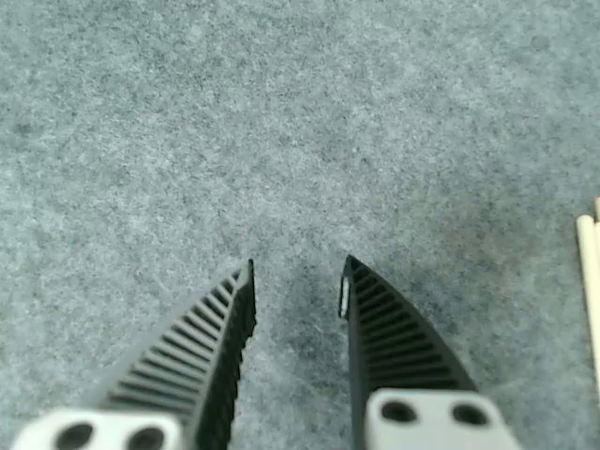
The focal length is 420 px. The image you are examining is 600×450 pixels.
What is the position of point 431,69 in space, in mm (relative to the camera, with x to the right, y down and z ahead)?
(55, -65, 177)

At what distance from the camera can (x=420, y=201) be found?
0.17 metres

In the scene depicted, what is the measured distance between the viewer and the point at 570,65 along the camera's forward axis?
182mm

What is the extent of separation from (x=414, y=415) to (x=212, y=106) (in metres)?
0.14

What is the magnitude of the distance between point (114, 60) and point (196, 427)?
15.1 cm

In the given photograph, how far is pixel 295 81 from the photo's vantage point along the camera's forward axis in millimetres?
173

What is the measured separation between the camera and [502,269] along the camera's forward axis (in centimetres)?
16.6

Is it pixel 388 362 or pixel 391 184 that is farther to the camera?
pixel 391 184

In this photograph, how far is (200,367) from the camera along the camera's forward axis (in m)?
0.09

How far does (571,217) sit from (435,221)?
0.183 feet

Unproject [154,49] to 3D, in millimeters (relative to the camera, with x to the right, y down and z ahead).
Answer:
(-59, -72, 172)

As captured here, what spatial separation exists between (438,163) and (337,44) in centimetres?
6.5

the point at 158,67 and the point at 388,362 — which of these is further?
the point at 158,67

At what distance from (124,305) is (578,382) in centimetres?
17.4

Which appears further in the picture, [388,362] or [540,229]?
[540,229]

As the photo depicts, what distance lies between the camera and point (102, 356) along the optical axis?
154mm

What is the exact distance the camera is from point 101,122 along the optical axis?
16.7cm

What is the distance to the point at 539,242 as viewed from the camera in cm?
16.9

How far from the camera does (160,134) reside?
16.7cm

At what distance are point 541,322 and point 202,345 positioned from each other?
135mm

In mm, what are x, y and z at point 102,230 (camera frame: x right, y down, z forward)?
(-74, 1, 161)
